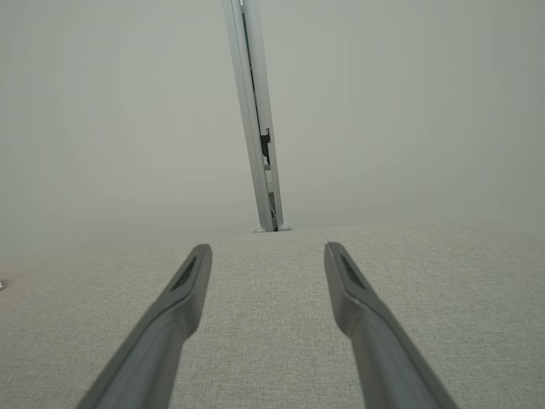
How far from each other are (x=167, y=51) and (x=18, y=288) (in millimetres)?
543

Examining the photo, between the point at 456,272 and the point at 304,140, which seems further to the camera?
the point at 304,140

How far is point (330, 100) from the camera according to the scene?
65.9cm

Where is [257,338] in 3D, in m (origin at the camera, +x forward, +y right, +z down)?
(0.252, -0.014, 0.125)

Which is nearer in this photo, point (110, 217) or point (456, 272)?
point (456, 272)

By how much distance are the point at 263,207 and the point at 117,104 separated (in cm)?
43.6

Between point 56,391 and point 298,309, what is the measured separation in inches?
9.01

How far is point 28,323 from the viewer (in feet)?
1.00

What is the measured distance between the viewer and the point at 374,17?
0.59 metres

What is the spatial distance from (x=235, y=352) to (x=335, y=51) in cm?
61.7

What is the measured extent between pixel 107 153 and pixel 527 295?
0.85m

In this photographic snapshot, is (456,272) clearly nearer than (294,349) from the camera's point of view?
No

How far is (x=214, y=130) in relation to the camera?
69.3 cm

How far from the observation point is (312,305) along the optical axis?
0.28m

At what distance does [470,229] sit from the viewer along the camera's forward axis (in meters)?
0.42

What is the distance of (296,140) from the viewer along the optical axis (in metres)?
0.70

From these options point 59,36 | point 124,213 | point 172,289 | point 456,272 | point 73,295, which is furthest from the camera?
point 124,213

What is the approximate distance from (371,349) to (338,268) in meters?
0.03

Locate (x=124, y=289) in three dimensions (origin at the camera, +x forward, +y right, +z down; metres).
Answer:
(0.349, -0.193, 0.110)

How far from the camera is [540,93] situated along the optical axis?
0.62 metres

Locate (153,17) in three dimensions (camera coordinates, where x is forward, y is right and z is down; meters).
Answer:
(0.611, -0.254, -0.398)

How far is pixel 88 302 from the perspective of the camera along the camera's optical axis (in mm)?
331

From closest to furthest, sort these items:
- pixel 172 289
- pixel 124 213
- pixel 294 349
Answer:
pixel 172 289 < pixel 294 349 < pixel 124 213
